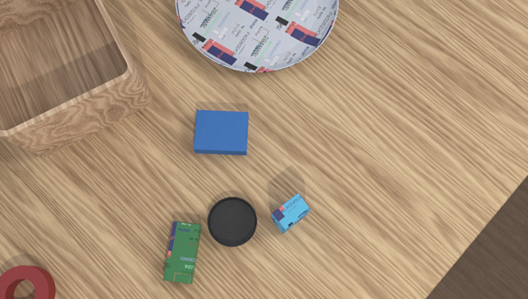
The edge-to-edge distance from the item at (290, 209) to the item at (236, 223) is 16 millimetres.
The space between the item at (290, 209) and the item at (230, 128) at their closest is 78 millimetres.
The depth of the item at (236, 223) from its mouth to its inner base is 9 millimetres.
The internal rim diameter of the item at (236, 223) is 54 millimetres.
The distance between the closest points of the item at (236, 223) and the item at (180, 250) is 7 millimetres.
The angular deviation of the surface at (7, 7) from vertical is 0 deg.
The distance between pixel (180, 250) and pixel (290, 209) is 131 millimetres.
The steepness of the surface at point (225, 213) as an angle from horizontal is 0 deg.
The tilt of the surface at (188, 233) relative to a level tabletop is 0 deg.
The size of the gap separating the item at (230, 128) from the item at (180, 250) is 84 millimetres.
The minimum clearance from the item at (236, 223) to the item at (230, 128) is 52 millimetres.
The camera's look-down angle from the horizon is 75 deg.
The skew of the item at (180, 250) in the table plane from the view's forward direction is 6 deg.
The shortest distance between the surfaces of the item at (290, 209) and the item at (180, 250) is 80 millimetres.
